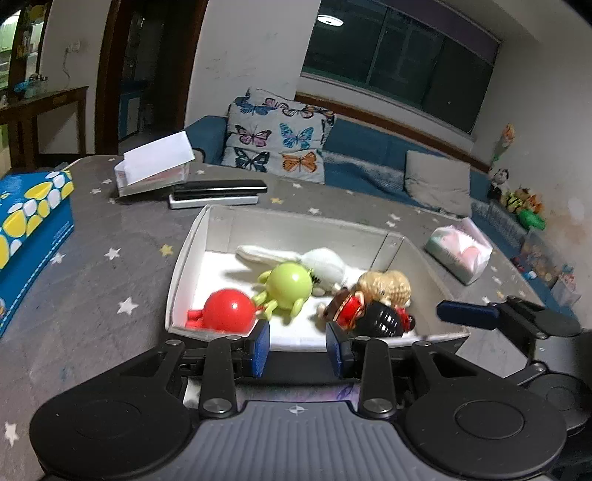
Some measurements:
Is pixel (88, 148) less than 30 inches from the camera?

nope

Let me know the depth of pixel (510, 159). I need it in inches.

Pixel (510, 159) appears at a camera distance of 75.4 inches.

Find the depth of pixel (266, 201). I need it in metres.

Looking through the camera, pixel (266, 201) is about 0.512 metres away.

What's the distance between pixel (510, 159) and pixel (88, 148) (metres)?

The 3D distance between pixel (510, 159) and pixel (88, 148) comes to 3.918 metres.

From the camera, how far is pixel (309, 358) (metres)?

Seen from the camera, pixel (309, 358) lies at a depth of 0.202 metres.

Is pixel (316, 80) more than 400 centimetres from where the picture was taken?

nope

